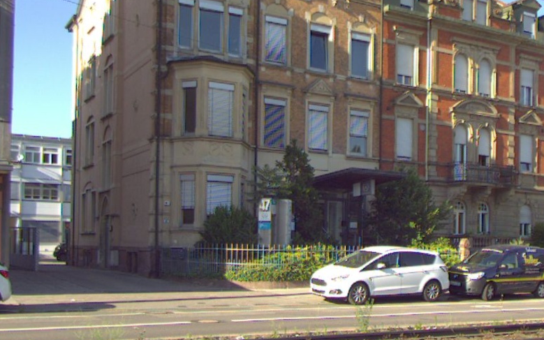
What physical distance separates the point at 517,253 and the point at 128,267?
54.7ft

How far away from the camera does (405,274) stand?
21336 mm

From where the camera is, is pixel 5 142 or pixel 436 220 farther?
pixel 436 220

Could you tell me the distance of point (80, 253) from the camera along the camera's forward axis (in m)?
39.4

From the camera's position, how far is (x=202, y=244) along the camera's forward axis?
87.9ft

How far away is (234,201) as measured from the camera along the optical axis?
2890cm

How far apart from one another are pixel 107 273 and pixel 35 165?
42.9m

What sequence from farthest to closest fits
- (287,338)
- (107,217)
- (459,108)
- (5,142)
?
(459,108) > (107,217) > (5,142) > (287,338)

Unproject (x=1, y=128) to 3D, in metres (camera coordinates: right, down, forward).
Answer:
(-7.86, -1.15, 20.51)

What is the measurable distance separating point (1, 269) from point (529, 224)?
3091cm

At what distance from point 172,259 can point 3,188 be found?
9005 mm

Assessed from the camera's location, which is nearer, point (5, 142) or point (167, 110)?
point (5, 142)

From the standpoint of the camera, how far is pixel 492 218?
3733cm

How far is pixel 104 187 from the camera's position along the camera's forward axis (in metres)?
34.4

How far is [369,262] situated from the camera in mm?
20826

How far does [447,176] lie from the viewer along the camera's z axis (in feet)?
115

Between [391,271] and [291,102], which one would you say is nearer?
[391,271]

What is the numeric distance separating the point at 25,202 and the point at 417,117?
4356 centimetres

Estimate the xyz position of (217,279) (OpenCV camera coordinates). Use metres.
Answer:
(-1.93, 3.77, 24.36)

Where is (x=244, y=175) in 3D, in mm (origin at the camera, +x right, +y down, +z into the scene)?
(-1171, 259, 30536)

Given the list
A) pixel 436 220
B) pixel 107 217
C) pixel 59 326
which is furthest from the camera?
pixel 107 217

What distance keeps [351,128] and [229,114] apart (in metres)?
7.30

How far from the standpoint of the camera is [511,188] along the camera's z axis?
3851cm
